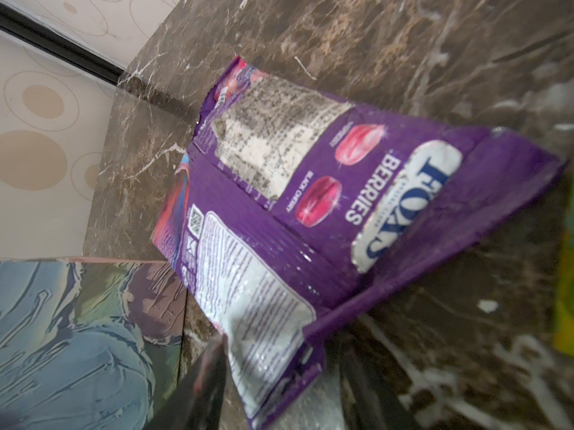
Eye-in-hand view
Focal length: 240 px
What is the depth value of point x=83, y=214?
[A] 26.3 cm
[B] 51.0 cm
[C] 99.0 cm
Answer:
B
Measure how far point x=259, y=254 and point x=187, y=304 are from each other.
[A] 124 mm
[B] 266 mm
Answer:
A
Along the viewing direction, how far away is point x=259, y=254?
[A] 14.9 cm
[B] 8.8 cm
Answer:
B
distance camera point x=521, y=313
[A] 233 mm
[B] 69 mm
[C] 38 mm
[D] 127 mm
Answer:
B
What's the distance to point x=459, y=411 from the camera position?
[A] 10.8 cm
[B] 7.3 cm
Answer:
B
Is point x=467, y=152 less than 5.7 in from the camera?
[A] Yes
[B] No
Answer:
A
